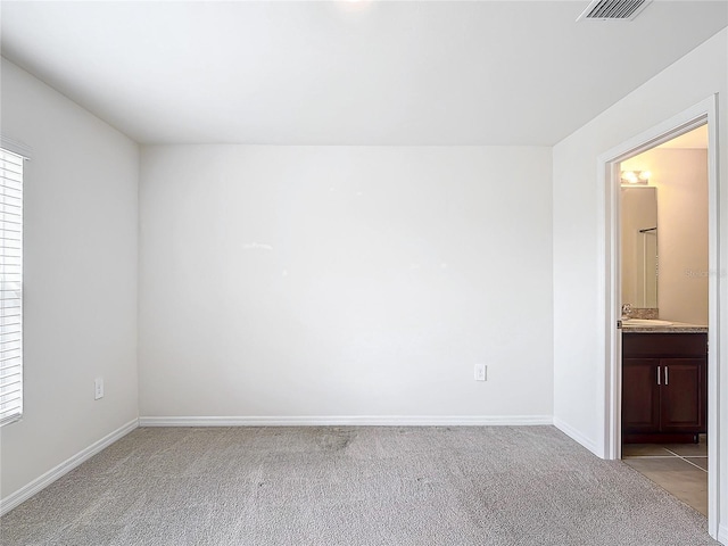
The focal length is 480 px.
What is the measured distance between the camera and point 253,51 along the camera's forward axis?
243cm

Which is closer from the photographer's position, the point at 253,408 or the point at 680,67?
the point at 680,67

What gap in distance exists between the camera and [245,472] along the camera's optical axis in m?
3.05

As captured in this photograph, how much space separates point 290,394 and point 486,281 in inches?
75.5

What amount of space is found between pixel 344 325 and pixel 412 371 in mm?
697

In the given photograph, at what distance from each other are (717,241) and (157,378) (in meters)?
3.97

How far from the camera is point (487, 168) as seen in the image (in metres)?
4.16

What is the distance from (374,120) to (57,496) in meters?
3.04

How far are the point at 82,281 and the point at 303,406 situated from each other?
193cm

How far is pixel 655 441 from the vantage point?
3641 millimetres

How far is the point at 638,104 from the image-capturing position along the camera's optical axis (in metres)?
2.92

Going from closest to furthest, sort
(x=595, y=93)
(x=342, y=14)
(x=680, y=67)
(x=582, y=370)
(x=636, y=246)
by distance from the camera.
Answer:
(x=342, y=14), (x=680, y=67), (x=595, y=93), (x=582, y=370), (x=636, y=246)

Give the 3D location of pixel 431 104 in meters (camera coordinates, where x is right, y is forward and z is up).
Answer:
(0.44, 3.16, 1.10)

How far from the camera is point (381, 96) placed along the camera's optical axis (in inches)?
119

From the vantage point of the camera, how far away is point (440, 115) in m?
3.38

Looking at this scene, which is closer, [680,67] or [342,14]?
[342,14]

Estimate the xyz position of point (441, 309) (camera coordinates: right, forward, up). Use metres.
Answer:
(0.67, 4.14, -0.32)

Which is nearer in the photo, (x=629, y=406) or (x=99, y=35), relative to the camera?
(x=99, y=35)

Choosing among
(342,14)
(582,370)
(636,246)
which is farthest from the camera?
(636,246)

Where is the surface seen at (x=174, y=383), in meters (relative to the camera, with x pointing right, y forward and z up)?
(-1.59, 4.06, -0.93)

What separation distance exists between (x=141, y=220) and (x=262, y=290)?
46.1 inches

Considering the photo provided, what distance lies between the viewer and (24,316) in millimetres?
2648

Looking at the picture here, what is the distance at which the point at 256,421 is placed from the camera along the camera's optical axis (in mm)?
4066
